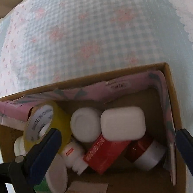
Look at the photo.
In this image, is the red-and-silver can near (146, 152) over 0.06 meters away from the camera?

yes

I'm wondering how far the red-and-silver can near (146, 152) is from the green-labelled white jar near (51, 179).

~0.134 meters

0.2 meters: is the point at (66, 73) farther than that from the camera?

yes

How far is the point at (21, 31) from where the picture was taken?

~0.371 meters

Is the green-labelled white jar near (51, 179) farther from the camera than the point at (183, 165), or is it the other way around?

the green-labelled white jar near (51, 179)

